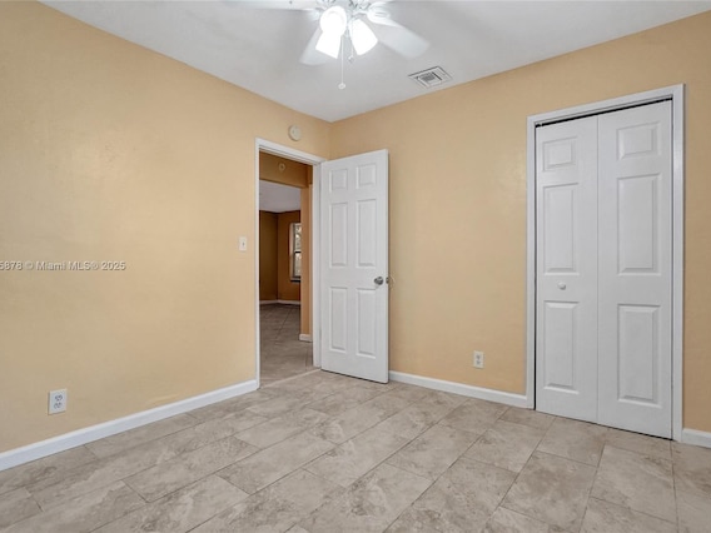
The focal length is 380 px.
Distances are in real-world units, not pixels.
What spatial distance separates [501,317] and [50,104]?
3265mm

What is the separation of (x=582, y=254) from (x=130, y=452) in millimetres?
3114

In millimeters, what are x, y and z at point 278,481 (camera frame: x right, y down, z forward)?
(-381, 1070, 1916)

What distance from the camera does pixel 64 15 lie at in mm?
2304

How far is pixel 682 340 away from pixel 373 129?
9.60ft

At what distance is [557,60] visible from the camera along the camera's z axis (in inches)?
106

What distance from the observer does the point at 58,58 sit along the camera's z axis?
90.0 inches

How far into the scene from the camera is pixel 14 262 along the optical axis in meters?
2.13

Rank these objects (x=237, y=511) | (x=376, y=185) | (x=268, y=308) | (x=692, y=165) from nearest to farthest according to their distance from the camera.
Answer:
1. (x=237, y=511)
2. (x=692, y=165)
3. (x=376, y=185)
4. (x=268, y=308)

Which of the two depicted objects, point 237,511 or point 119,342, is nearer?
point 237,511

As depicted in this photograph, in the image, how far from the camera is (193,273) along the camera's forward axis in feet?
9.64

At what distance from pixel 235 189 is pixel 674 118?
3.10 m

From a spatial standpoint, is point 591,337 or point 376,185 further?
point 376,185

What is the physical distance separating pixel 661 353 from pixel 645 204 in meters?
0.94

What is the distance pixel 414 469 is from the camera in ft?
6.58

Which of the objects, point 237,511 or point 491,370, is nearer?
point 237,511

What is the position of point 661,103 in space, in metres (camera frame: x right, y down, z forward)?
(1.92, -1.02, 2.34)

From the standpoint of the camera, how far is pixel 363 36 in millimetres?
2080

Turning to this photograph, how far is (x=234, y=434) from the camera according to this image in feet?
8.06

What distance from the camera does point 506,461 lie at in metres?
2.08

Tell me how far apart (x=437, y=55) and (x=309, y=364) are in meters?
3.16

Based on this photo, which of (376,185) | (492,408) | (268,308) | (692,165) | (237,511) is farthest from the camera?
(268,308)

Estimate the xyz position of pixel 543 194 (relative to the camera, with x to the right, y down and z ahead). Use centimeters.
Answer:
(138, -53, 276)
